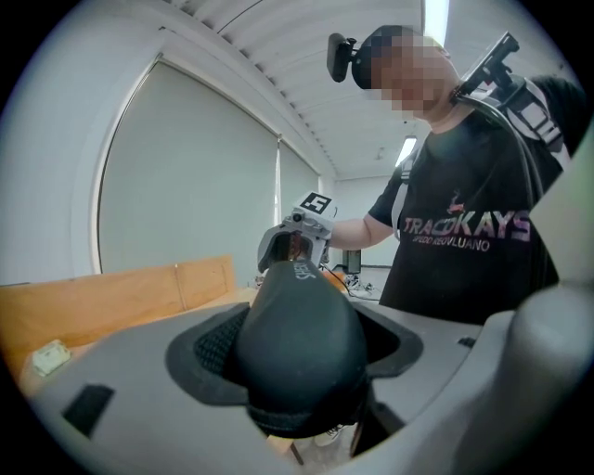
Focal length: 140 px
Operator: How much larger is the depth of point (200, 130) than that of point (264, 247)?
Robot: 58.7 cm
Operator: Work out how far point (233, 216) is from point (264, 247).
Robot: 110.9 cm
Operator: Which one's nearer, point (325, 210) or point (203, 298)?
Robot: point (325, 210)
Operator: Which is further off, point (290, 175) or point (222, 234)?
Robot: point (290, 175)
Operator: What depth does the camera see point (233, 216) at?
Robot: 119.3 cm
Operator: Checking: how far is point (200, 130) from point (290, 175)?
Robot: 140.6 cm
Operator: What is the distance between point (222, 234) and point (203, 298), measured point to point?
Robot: 54.7 cm
